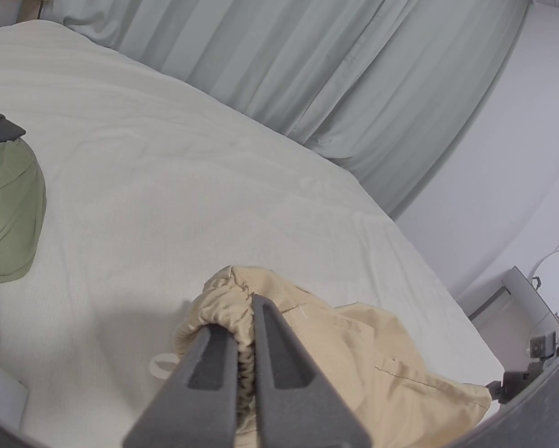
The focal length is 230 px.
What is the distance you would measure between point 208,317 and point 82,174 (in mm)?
290

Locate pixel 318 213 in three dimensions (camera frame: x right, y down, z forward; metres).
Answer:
(0.106, -0.027, 0.639)

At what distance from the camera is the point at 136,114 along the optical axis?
16.23 inches

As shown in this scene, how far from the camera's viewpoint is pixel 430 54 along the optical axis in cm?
110.6

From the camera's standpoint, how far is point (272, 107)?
1153 mm

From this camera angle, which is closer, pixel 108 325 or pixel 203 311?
pixel 203 311

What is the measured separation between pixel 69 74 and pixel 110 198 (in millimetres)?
413

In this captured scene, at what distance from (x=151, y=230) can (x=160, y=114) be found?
388 millimetres

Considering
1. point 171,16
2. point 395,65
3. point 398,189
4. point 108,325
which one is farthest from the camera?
point 398,189

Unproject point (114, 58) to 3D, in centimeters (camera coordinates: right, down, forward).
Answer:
(-58.0, -57.1, 56.3)

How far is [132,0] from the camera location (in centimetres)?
54.8

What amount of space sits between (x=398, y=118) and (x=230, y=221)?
1506 mm

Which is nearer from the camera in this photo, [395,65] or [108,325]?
[108,325]

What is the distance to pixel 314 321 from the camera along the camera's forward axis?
112 millimetres

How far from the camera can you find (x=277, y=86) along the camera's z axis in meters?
1.068

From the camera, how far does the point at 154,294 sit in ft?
0.692

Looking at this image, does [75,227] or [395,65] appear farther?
[395,65]

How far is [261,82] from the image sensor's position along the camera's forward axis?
99.8 cm

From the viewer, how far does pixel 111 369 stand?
5.55 inches

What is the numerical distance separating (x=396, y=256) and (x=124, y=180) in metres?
0.835

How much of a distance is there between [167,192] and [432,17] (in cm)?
170.2

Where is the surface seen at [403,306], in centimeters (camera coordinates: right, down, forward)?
(29.8, 20.3, 53.5)

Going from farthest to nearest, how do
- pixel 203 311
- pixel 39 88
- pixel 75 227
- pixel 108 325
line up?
pixel 39 88, pixel 75 227, pixel 108 325, pixel 203 311
